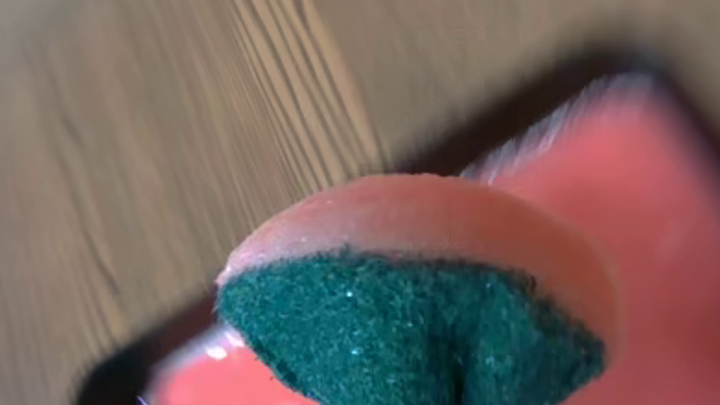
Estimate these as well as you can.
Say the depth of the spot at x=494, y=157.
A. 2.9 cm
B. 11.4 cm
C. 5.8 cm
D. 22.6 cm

D

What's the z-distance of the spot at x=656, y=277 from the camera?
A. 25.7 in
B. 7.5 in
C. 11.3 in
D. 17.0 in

B

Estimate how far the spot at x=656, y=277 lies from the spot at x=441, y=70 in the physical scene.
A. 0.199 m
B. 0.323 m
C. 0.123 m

C

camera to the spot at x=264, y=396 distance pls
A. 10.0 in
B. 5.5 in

A

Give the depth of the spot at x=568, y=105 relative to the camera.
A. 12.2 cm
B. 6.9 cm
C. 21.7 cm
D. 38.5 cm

C

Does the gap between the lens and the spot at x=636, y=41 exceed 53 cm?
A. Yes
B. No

B

